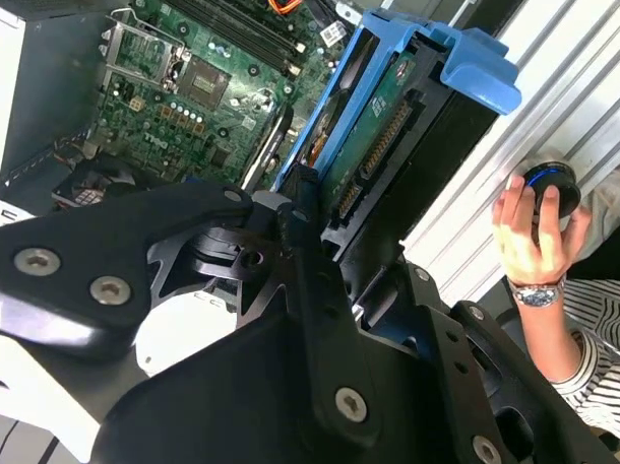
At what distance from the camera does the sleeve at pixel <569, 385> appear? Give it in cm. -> 61.0 cm
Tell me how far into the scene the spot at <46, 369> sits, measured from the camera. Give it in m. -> 0.061 m
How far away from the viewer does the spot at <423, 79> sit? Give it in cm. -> 10.5 cm
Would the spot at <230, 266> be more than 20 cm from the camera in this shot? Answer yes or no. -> no
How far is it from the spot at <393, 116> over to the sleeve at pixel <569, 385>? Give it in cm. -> 67.8 cm
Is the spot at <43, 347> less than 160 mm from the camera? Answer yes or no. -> yes
